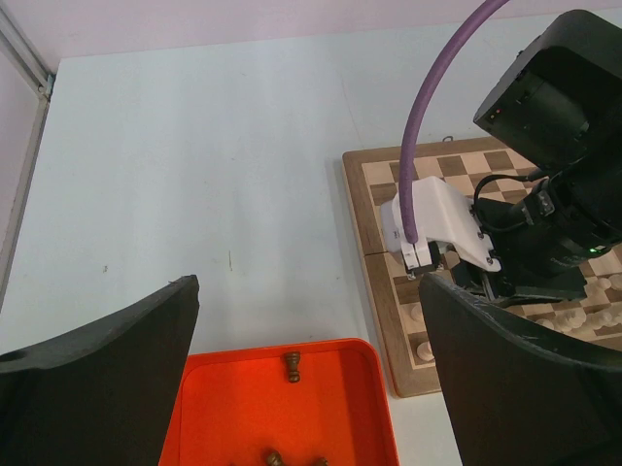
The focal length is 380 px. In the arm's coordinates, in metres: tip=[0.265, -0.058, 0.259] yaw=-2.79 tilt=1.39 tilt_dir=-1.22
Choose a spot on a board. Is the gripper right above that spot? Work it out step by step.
Board: at (355, 214)
Spot straight below the gripper: (313, 380)
Gap right in the image ≈ 0.048 m
Gap up in the image ≈ 0.175 m
Image right, in the arm's axes = (cos(yaw), sin(yaw)) = (cos(-2.79), sin(-2.79)) = (-0.939, -0.344)
Image up, in the arm's axes = (-sin(yaw), cos(yaw)) = (0.344, -0.939)
Move = gap right * image right + gap up * image up = 0.048 * (-0.939, -0.344) + 0.175 * (0.344, -0.939) = (0.015, -0.181) m
New position = tip + move = (0.265, -0.058) + (0.015, -0.181) = (0.280, -0.239) m
Distance to move = sqrt(0.015^2 + (-0.181)^2) = 0.182 m
Lined up (within 0.02 m)? 0.182 >= 0.02, so no
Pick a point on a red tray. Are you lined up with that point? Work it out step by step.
Red tray: at (379, 417)
Spot straight below the gripper: (313, 380)
Gap right in the image ≈ 0.060 m
Gap up in the image ≈ -0.035 m
Image right, in the arm's axes = (cos(yaw), sin(yaw)) = (cos(-2.79), sin(-2.79)) = (-0.939, -0.344)
Image up, in the arm's axes = (-sin(yaw), cos(yaw)) = (0.344, -0.939)
Move = gap right * image right + gap up * image up = 0.060 * (-0.939, -0.344) + (-0.035) * (0.344, -0.939) = (-0.068, 0.012) m
New position = tip + move = (0.265, -0.058) + (-0.068, 0.012) = (0.197, -0.046) m
Distance to move = sqrt((-0.068)^2 + 0.012^2) = 0.069 m
Lined up (within 0.02 m)? 0.069 >= 0.02, so no
